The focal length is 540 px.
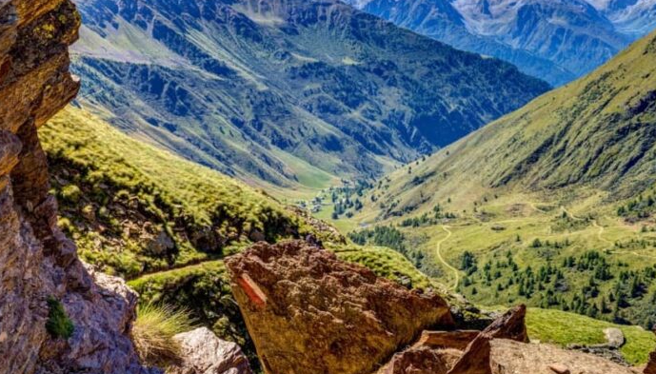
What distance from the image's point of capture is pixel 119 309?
58.8ft

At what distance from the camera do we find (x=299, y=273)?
2433 centimetres

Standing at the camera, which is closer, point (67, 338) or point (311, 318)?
point (67, 338)

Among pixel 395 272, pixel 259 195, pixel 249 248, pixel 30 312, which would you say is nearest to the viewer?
pixel 30 312

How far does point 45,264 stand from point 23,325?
365cm

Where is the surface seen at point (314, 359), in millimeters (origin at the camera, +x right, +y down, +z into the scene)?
(-590, 7320, 23395)

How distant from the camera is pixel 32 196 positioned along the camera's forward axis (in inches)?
674

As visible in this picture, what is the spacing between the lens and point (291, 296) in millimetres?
23820

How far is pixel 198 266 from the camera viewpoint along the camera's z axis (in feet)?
111

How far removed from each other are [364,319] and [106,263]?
49.6 ft

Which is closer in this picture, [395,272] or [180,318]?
[180,318]

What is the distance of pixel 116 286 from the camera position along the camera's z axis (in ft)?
64.3

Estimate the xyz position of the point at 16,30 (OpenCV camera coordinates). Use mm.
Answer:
(-7655, -3836, 12891)

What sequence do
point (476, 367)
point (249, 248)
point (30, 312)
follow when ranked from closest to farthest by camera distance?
point (30, 312) → point (476, 367) → point (249, 248)

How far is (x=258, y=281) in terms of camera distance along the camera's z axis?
24.3 meters

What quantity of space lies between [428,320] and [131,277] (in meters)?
17.0

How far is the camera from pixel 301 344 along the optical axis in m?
23.6

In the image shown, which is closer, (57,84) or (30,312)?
(30,312)

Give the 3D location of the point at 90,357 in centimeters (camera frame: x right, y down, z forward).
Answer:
(-637, 456, 1454)

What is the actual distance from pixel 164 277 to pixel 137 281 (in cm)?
185

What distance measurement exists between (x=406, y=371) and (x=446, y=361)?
146cm

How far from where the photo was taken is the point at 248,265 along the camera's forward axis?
80.6ft

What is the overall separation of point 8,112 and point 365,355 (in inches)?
632
